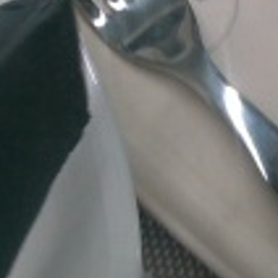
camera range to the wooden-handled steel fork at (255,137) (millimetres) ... 143
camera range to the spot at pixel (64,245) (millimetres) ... 118
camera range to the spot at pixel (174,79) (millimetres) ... 151
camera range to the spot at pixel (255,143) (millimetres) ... 143
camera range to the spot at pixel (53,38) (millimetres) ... 91
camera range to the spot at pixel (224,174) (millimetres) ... 146
